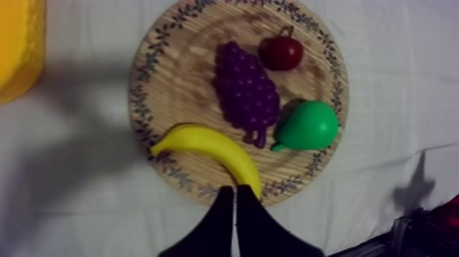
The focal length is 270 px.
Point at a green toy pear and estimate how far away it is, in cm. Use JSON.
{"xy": [308, 124], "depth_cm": 33.3}
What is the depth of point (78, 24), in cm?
30.0
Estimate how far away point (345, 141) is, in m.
0.414
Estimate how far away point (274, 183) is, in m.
0.378
